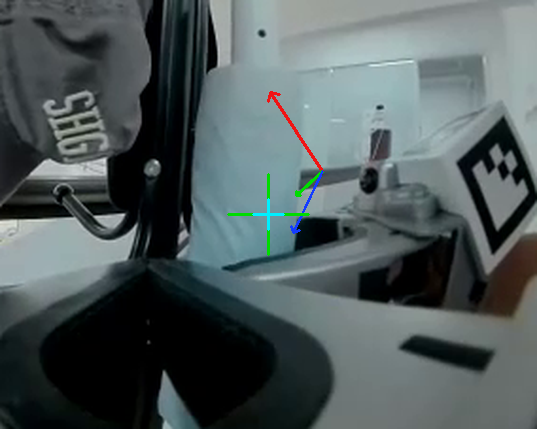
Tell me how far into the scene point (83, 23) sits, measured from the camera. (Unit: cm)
8.4
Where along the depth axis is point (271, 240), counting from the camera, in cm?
16.5
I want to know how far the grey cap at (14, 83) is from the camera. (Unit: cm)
7.7
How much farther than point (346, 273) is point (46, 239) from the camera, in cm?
159.0
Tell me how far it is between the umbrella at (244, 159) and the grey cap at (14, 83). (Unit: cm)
11.9
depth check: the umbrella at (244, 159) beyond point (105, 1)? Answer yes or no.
yes
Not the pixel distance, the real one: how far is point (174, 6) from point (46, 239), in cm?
221.6
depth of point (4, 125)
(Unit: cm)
8.4
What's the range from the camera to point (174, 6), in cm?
15.3
